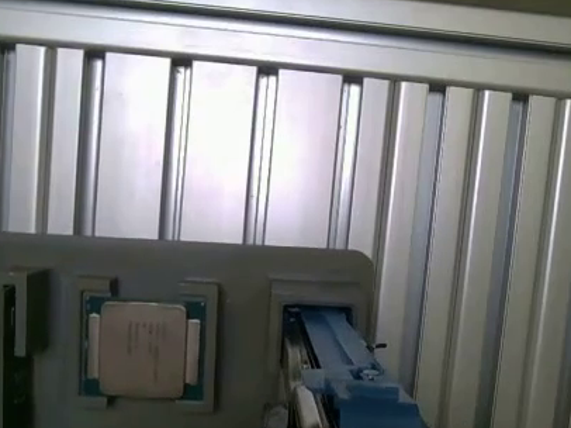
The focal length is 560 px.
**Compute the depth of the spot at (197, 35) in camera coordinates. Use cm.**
Estimated at 25.4 cm.

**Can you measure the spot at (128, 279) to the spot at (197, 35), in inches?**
roughly 4.4 in

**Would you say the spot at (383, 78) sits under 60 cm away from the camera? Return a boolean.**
True

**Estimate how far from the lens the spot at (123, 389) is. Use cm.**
Roughly 23.7 cm from the viewpoint.

